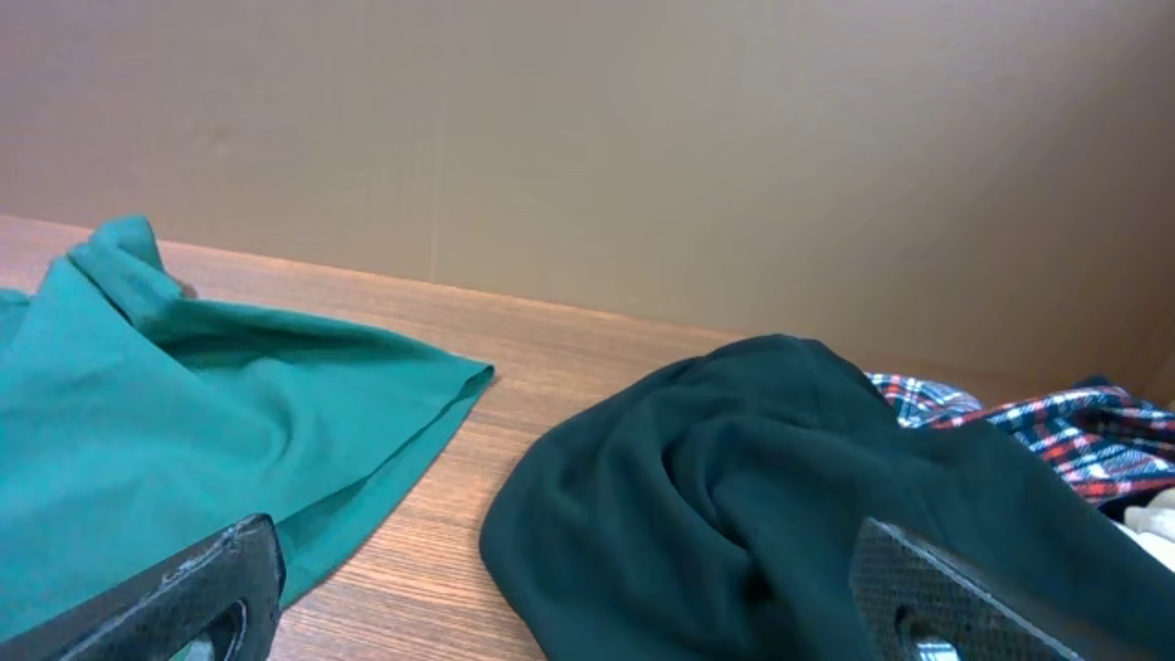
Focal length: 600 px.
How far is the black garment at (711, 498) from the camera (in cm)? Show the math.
Actual size ≈ 26.8 cm
Opposite edges: (498, 498), (1078, 498)
Size in pixels = 1078 - 498 = 580 px
Distance from the camera = focal length * actual size / size in pixels = 600 * 26.8 / 580 = 27.7 cm
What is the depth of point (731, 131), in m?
0.54
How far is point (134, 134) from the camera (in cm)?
61.6
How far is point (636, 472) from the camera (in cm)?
29.2
